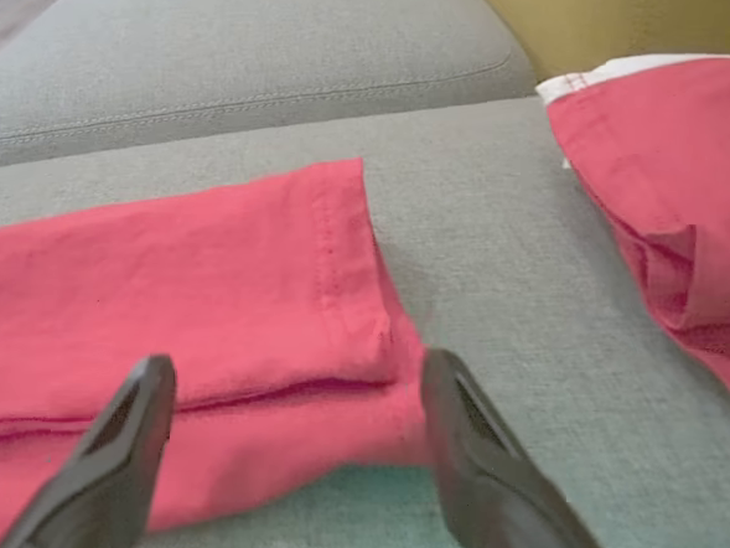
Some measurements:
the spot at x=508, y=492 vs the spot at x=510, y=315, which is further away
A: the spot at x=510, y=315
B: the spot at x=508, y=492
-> A
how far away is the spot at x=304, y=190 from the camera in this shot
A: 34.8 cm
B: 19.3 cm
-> B
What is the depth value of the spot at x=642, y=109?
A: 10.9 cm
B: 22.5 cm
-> B
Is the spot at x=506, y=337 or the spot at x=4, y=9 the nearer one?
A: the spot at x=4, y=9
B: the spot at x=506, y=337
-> B
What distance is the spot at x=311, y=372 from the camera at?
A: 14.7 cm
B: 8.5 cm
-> A
